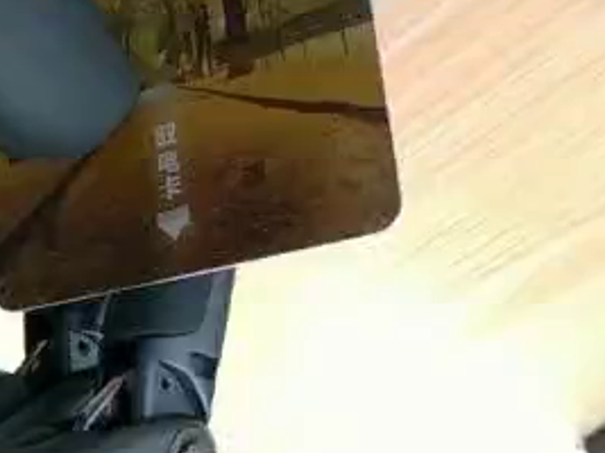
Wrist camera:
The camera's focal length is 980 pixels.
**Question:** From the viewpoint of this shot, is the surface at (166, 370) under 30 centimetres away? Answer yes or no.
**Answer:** Yes

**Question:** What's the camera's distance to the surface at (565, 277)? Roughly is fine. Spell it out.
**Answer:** Thirty-seven centimetres

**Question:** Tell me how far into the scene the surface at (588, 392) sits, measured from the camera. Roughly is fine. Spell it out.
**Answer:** Forty-four centimetres

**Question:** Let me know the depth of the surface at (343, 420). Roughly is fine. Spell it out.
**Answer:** Thirty-nine centimetres

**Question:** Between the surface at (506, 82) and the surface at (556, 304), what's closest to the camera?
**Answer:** The surface at (506, 82)

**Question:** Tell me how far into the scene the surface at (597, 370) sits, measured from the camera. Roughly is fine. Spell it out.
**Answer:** Forty-three centimetres

